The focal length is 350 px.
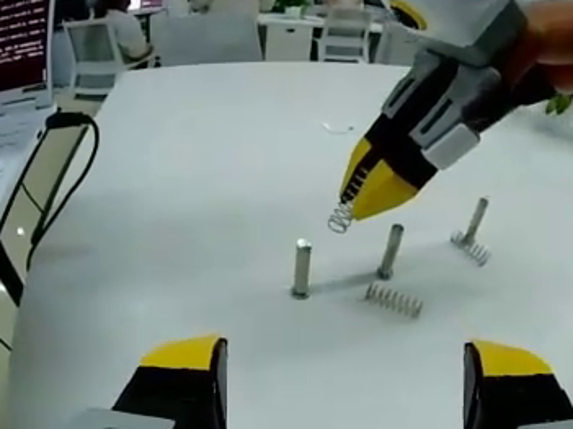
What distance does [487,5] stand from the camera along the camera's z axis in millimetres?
131

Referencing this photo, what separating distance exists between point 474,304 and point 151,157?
0.471 m

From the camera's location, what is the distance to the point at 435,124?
18.0cm

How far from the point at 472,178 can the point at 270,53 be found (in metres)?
2.688

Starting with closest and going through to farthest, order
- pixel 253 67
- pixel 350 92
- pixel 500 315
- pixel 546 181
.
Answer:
1. pixel 500 315
2. pixel 546 181
3. pixel 350 92
4. pixel 253 67

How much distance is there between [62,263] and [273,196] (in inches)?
10.35

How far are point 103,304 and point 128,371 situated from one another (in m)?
0.075

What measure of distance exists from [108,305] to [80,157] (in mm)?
326

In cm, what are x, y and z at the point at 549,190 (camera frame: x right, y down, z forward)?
(44.6, -3.5, 46.5)

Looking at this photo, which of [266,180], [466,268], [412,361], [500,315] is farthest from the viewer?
[266,180]

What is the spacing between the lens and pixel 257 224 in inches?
14.94

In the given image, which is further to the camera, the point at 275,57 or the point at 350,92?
the point at 275,57

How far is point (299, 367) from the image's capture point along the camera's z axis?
24.0cm

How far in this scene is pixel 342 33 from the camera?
278.9 centimetres

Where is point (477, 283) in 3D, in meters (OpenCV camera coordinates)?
(0.189, 0.073, 0.305)

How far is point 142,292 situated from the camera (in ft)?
0.951

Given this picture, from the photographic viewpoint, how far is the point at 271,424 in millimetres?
202

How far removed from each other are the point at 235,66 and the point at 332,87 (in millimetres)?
358

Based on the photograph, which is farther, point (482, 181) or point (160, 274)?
point (482, 181)

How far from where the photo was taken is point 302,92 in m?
0.804

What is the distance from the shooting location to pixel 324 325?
0.895 ft

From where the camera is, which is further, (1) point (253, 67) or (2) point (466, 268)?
(1) point (253, 67)

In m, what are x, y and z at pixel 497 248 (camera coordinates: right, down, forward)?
(0.242, 0.045, 0.347)
